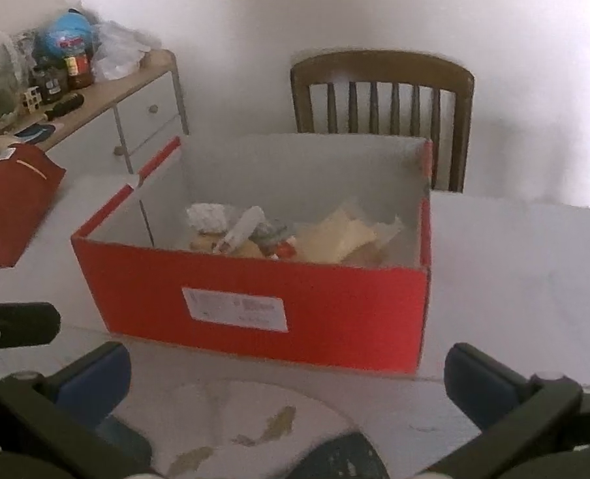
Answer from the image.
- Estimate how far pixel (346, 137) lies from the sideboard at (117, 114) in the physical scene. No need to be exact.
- 74 centimetres.
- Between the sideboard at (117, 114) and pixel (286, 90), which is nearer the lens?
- The sideboard at (117, 114).
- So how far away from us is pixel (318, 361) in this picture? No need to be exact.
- 37 centimetres.
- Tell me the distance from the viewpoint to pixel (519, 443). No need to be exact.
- 7 centimetres.
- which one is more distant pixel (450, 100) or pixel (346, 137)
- Pixel (450, 100).
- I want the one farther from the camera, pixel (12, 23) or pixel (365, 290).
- Pixel (12, 23).
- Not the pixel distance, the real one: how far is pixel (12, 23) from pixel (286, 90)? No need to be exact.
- 77 centimetres.
